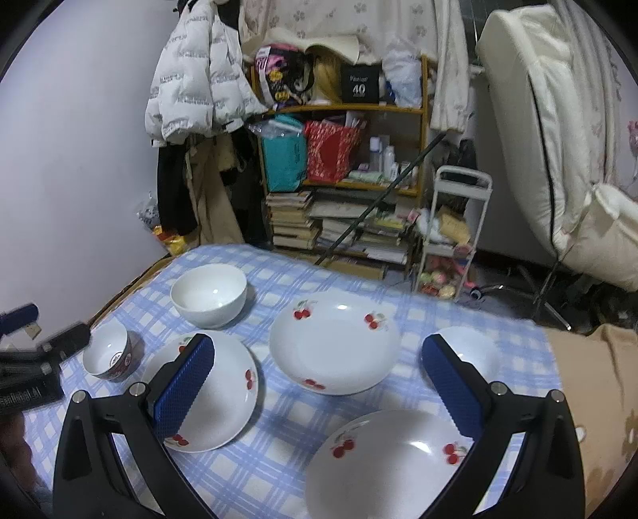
The distance between the lens and the spot at pixel (128, 152) is eight hundred forty millimetres.
The depth gap between the spot at pixel (362, 344) and the farther spot at pixel (202, 197) is six hundred eighty-seven millimetres.
The direct distance between the spot at pixel (362, 344) and the spot at pixel (202, 197) works out to one thousand twenty-one millimetres.
As the crow flies, the spot at pixel (128, 152) to the spot at pixel (396, 221) is one thousand three hundred twenty-six millimetres.
The spot at pixel (307, 279) and the spot at pixel (512, 186) are seven hundred seventy millimetres apart.
The spot at pixel (362, 213) appears at a camera distance of nine hundred thirty-three millimetres.
The camera sees the spot at pixel (396, 221) at a depth of one thousand four millimetres.
For the spot at pixel (512, 186) versus the spot at pixel (307, 279), the deeper object is the spot at pixel (512, 186).
